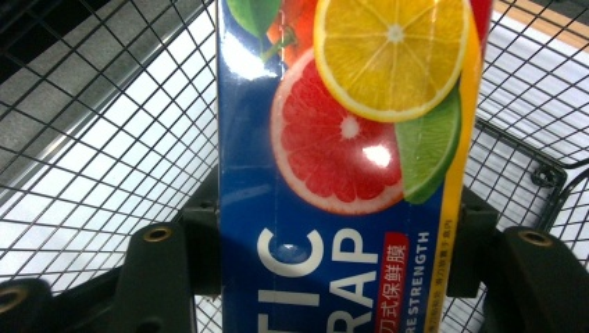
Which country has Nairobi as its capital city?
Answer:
Kenya
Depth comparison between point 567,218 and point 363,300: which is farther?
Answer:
point 567,218
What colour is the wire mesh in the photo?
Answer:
The wire mesh is black.
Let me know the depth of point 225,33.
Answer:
approx. 5.2 centimeters
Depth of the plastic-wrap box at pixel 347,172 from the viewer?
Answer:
approx. 5.6 centimeters
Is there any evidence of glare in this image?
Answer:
Yes, bright reflections are visible on the shiny surface of the packaging.
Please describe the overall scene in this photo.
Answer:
A printed box decorated with pictures of fruit stands upright in the centre of the view, with the dark parts of a gripper on either side of it. Wire mesh surrounds it, and pale surfaces are visible through the gaps.
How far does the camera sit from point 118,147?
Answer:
approx. 24.1 centimeters
